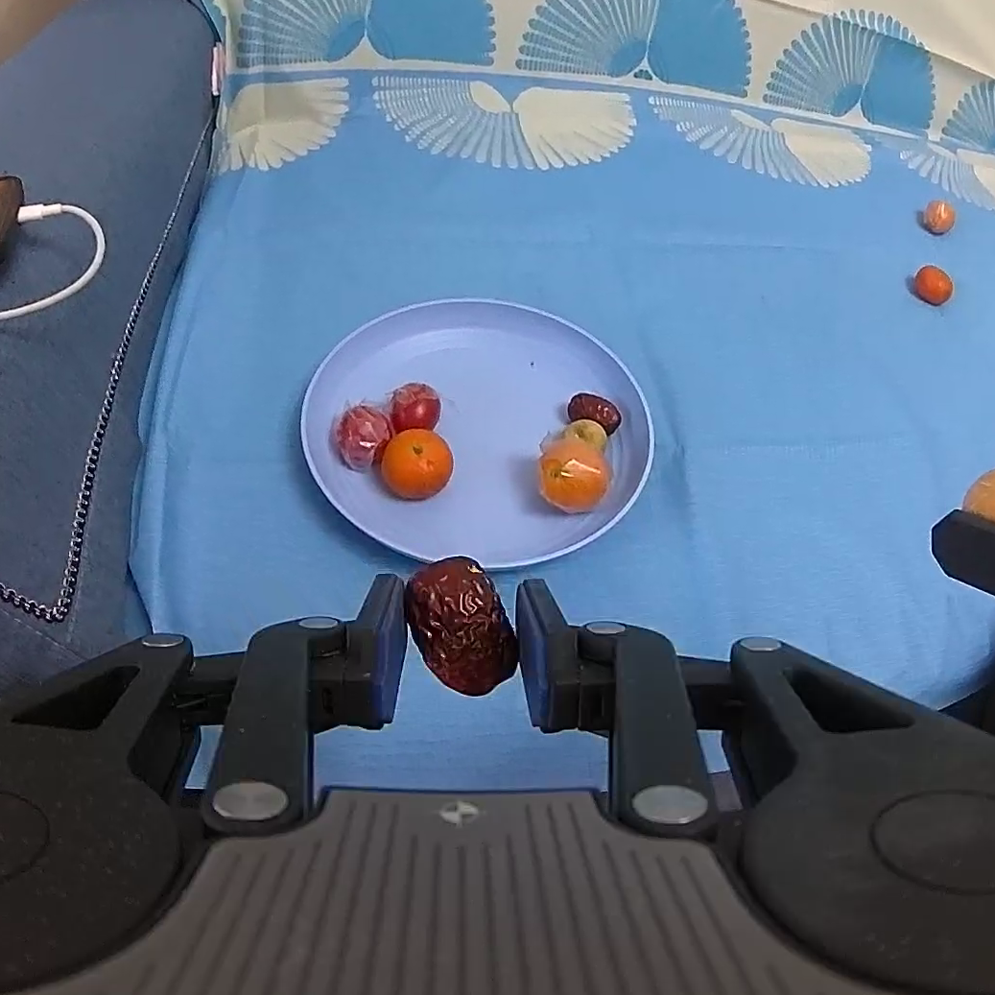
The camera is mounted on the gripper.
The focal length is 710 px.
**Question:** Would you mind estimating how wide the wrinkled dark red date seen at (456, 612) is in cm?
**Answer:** About 1.9 cm.

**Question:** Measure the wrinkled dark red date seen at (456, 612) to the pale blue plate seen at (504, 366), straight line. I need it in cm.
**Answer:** Straight line: 33.8 cm.

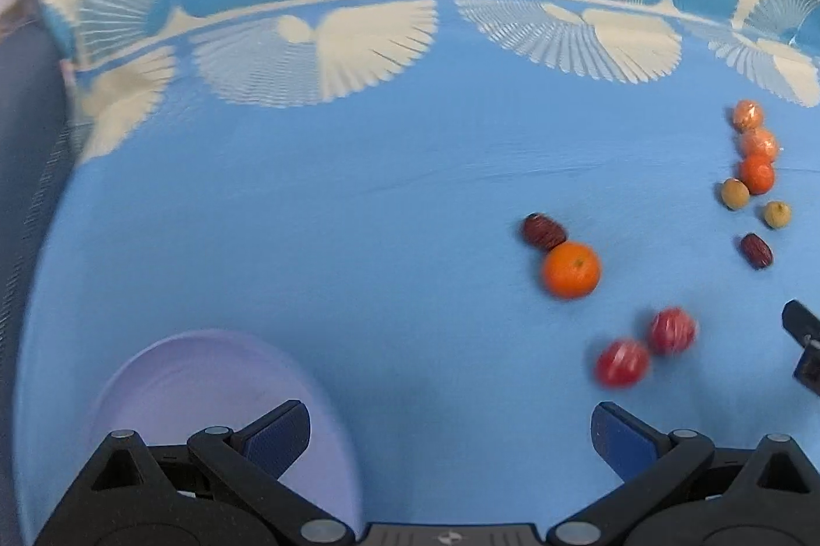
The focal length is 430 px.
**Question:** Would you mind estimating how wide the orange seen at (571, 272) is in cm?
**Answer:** About 3.9 cm.

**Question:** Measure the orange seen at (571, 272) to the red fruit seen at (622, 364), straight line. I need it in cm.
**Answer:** Straight line: 6.7 cm.

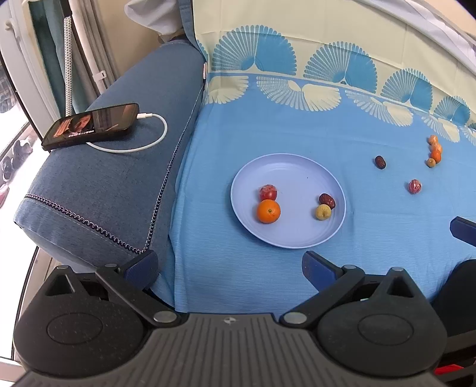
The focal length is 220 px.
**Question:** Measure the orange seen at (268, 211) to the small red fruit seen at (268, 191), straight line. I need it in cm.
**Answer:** Straight line: 4.0 cm.

